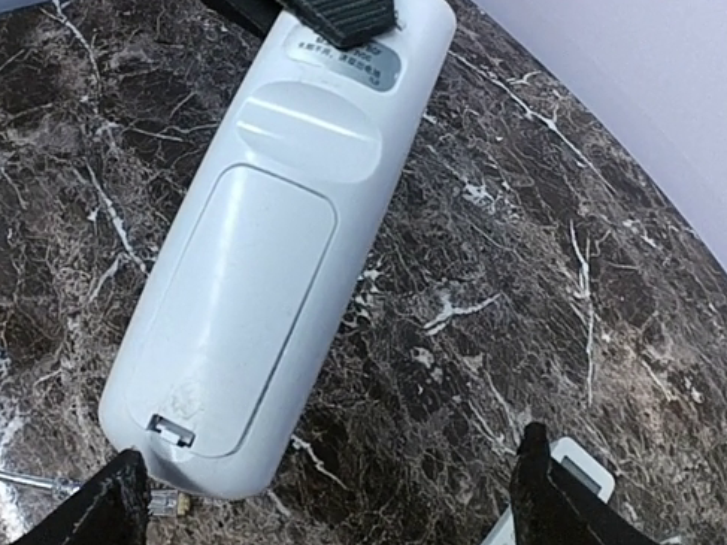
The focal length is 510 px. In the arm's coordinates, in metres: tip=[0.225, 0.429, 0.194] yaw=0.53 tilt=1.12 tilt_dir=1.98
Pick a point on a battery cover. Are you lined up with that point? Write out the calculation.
Battery cover: at (230, 293)
Going straight down, the gripper lands at: (248, 524)
Offset right in the picture ≈ -0.023 m
Offset up in the picture ≈ 0.034 m
Picture right, in the arm's axes = (cos(yaw), sin(yaw)) = (cos(0.53), sin(0.53)) = (0.863, 0.506)
Picture up, in the arm's axes = (-sin(yaw), cos(yaw)) = (-0.506, 0.863)
Move = offset right × picture right + offset up × picture up = -0.023 × (0.863, 0.506) + 0.034 × (-0.506, 0.863) = (-0.037, 0.018) m
Goal = tip + move = (0.225, 0.429) + (-0.037, 0.018) = (0.188, 0.447) m
Length of the move = √((-0.037)² + 0.018²) = 0.041 m
Lined up (within 0.02 m)? 0.041 ≥ 0.02, so no
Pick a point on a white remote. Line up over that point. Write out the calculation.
White remote: at (314, 135)
Going straight down, the gripper lands at: (248, 524)
Offset right in the picture ≈ -0.010 m, ignoring height (the point only appears right of the landing spot because of the viewpoint)
Offset up in the picture ≈ 0.066 m
Picture right, in the arm's axes = (cos(yaw), sin(yaw)) = (cos(0.53), sin(0.53)) = (0.863, 0.506)
Picture up, in the arm's axes = (-sin(yaw), cos(yaw)) = (-0.506, 0.863)
Move = offset right × picture right + offset up × picture up = -0.010 × (0.863, 0.506) + 0.066 × (-0.506, 0.863) = (-0.042, 0.052) m
Goal = tip + move = (0.225, 0.429) + (-0.042, 0.052) = (0.183, 0.481) m
Length of the move = √((-0.042)² + 0.052²) = 0.067 m
Lined up before moving (within 0.02 m)? 0.067 ≥ 0.02, so no
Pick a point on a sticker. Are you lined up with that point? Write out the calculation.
Sticker: at (342, 58)
Going straight down, the gripper lands at: (248, 524)
Offset right in the picture ≈ -0.006 m, ignoring height (the point only appears right of the landing spot because of the viewpoint)
Offset up in the picture ≈ 0.082 m
Picture right, in the arm's axes = (cos(yaw), sin(yaw)) = (cos(0.53), sin(0.53)) = (0.863, 0.506)
Picture up, in the arm's axes = (-sin(yaw), cos(yaw)) = (-0.506, 0.863)
Move = offset right × picture right + offset up × picture up = -0.006 × (0.863, 0.506) + 0.082 × (-0.506, 0.863) = (-0.047, 0.068) m
Goal = tip + move = (0.225, 0.429) + (-0.047, 0.068) = (0.178, 0.497) m
Length of the move = √((-0.047)² + 0.068²) = 0.083 m
Lined up (within 0.02 m)? 0.083 ≥ 0.02, so no
